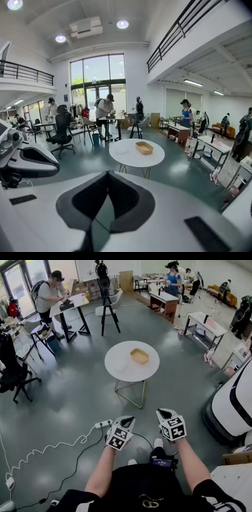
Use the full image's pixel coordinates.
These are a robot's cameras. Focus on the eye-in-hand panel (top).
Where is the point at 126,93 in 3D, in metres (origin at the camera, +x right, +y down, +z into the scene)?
(0.070, -1.908, 4.628)

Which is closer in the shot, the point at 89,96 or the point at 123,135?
the point at 123,135

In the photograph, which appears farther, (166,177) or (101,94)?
(101,94)

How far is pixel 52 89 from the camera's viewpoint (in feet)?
11.851

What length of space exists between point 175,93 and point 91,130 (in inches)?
218.31

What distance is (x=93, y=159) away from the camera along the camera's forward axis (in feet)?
5.033

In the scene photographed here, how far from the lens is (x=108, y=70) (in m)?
4.383

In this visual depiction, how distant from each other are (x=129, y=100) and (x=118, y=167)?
406.6 cm

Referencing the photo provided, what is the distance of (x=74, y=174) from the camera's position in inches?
41.63

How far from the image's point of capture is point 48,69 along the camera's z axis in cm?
312.5

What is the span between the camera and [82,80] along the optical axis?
14.104 feet

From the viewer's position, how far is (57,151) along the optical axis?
1.612 meters

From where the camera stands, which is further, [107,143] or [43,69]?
[43,69]

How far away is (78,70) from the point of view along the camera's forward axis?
4099mm

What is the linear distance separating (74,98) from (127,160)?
5521mm

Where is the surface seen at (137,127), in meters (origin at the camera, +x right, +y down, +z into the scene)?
(0.284, 0.026, 2.062)

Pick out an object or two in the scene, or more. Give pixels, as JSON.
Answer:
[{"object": "container", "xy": [144, 147]}]

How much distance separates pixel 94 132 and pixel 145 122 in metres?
2.138
